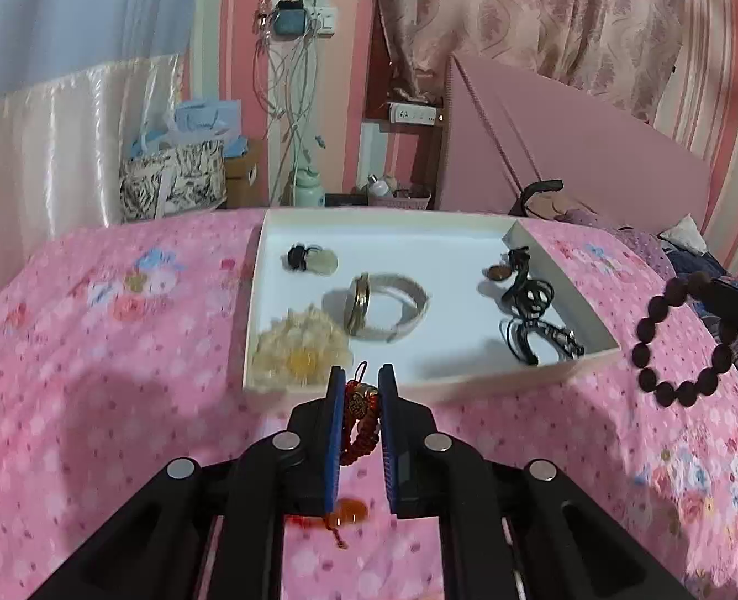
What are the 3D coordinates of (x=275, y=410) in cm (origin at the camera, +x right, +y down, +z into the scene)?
(-6.2, 7.4, 21.4)

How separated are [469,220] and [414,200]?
0.629m

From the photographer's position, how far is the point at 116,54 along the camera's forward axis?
11.96 inches

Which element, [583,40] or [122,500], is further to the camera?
[583,40]

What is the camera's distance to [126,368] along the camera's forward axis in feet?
0.710

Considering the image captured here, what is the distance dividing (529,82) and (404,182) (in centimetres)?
56.5

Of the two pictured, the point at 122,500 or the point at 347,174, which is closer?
the point at 122,500

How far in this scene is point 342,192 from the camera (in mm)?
1086

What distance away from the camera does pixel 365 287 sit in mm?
266

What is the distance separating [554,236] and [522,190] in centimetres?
66.5

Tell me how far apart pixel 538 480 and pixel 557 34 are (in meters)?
1.307

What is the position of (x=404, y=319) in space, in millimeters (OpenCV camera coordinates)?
(32, 17, 304)

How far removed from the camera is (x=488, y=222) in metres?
0.422

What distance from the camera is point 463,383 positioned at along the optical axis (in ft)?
0.741

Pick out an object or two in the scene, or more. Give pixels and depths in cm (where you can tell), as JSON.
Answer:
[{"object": "red braided bracelet", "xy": [362, 427]}, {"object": "pink floral bedspread", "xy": [85, 384], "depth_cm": 19.3}]

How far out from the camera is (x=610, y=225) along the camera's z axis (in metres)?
0.896

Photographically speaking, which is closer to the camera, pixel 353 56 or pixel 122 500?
pixel 122 500

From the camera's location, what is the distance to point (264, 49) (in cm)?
73.9
